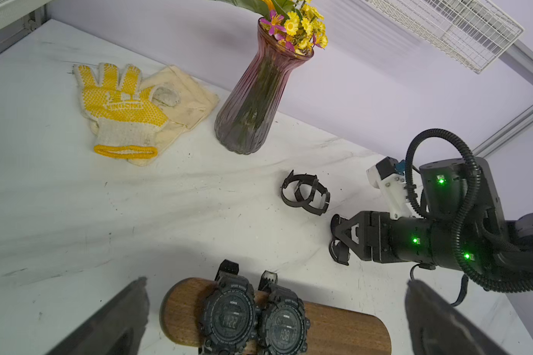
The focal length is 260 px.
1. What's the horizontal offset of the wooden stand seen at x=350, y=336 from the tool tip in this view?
7.8 cm to the right.
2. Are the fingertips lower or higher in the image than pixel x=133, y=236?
The fingertips are lower in the image.
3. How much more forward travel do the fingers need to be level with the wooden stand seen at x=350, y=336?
10.3 cm forward.
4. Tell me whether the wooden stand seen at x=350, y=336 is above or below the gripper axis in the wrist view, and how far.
Approximately 21.0 cm down.
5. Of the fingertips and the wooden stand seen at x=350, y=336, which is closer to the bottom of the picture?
The wooden stand seen at x=350, y=336 is nearer the bottom of the picture than the fingertips.
